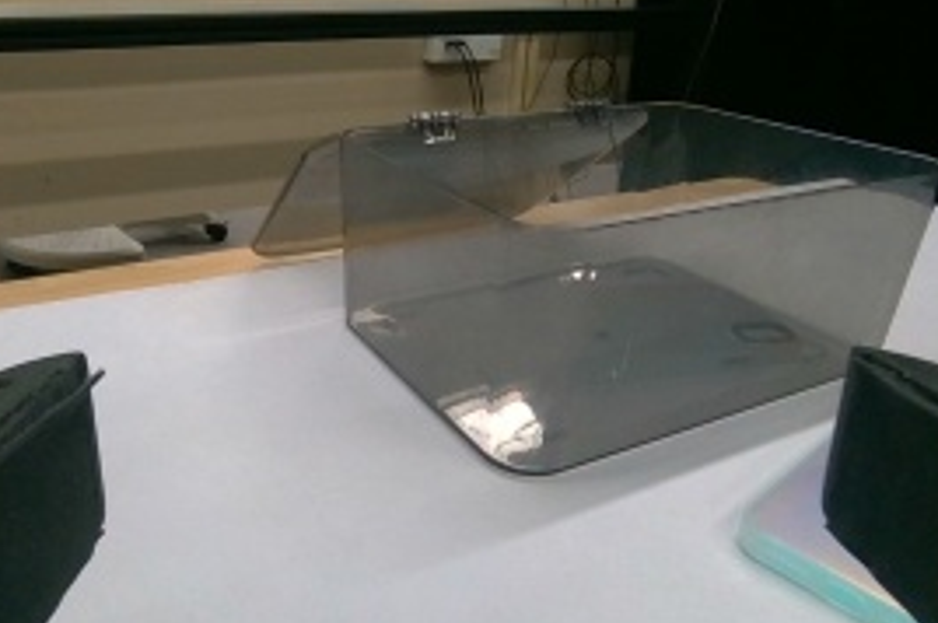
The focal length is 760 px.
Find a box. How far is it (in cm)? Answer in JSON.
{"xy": [631, 264], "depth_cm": 25.5}
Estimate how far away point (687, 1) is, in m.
1.412
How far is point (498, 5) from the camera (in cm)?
149.1
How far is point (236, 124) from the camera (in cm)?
147.0
